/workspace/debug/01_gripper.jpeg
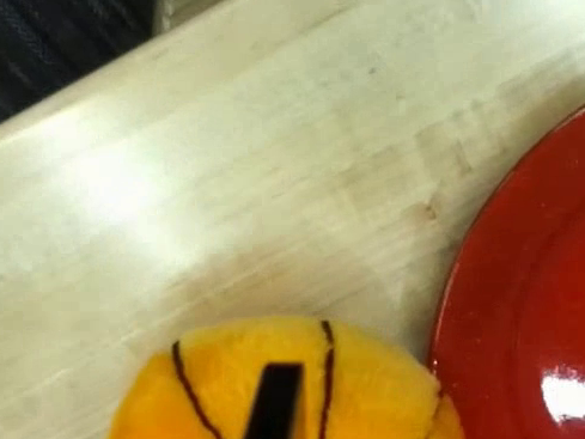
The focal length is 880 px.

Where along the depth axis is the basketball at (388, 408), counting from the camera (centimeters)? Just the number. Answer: 29.1
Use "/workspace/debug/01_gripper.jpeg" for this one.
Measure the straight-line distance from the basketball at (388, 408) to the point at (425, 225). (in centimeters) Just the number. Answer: 10.3
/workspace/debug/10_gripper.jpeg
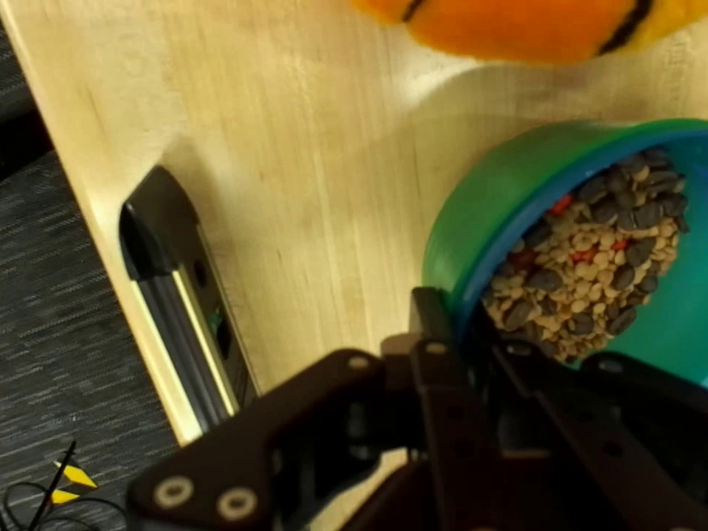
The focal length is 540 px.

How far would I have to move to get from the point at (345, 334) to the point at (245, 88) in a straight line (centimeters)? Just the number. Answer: 11.5
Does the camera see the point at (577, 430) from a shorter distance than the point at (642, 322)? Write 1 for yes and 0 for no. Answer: 1
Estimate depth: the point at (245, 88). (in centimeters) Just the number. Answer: 19.8
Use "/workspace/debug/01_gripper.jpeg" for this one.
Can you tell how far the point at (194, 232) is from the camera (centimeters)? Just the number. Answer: 36.6
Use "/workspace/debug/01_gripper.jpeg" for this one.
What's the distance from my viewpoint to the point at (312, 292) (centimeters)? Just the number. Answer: 37.3
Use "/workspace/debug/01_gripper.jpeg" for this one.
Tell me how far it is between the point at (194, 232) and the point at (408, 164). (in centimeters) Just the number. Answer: 9.2
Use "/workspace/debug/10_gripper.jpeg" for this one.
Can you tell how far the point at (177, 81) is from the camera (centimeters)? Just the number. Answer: 19.6
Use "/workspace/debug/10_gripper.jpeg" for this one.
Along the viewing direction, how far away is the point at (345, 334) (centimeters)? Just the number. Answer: 24.9
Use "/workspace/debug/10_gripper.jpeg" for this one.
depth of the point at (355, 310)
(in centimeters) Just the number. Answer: 24.4
